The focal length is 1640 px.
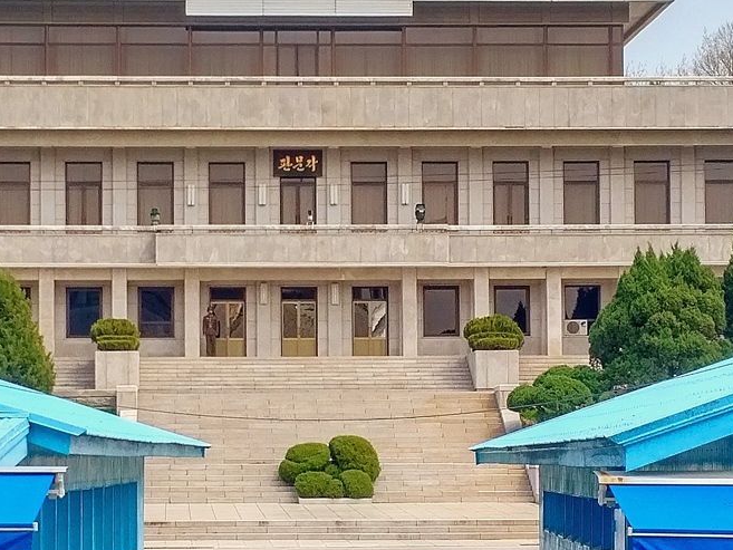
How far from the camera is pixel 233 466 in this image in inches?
1802

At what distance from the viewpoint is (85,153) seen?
5977 cm

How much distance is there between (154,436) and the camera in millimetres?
21452

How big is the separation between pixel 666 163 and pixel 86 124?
2112 cm

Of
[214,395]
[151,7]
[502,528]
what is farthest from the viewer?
[151,7]

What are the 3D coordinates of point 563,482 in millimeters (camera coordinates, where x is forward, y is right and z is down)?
(19220, 2300, 2421)

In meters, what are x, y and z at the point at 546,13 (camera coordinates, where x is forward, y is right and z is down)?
(64.03, 6.92, -10.08)

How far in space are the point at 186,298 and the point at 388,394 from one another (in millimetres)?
10053

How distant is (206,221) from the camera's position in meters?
60.3

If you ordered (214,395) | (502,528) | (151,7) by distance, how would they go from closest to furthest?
(502,528) → (214,395) → (151,7)

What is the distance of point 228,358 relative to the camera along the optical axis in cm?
5773

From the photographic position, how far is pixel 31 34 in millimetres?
62554

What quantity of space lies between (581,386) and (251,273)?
16.0 meters

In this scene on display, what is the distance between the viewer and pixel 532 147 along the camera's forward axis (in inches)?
2384

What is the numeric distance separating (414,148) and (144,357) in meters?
12.5

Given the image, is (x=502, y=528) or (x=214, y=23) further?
(x=214, y=23)

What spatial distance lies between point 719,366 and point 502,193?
4042 centimetres

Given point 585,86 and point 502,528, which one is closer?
point 502,528

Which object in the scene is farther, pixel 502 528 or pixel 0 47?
pixel 0 47

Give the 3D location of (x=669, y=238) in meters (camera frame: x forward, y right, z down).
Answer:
(59.08, 10.80, -1.31)

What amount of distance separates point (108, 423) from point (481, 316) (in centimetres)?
3906

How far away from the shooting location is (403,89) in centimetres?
5924

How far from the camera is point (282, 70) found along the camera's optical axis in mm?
62958
